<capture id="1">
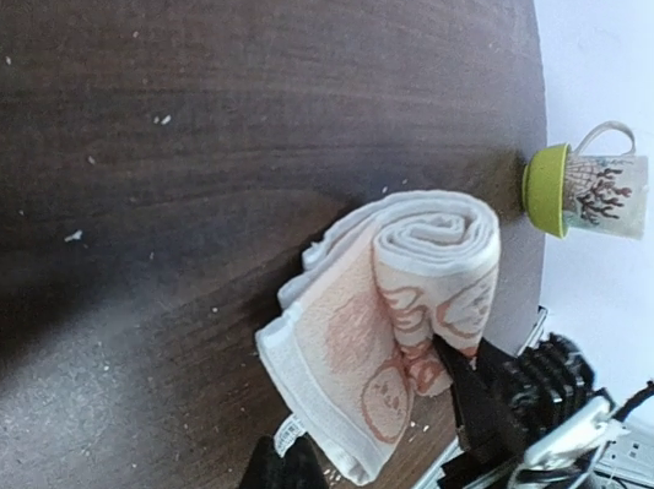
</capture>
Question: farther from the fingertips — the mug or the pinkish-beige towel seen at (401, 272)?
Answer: the mug

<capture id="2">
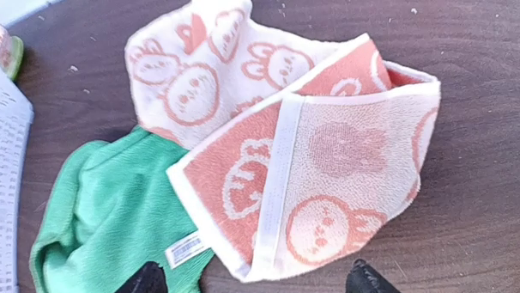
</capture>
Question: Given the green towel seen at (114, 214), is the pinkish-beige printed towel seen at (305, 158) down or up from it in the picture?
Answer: up

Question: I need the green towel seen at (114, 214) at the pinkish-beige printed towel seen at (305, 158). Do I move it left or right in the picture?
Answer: right

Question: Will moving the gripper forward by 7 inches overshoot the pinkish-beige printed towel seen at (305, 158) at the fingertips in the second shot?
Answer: yes

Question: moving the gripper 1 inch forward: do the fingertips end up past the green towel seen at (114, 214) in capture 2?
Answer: no

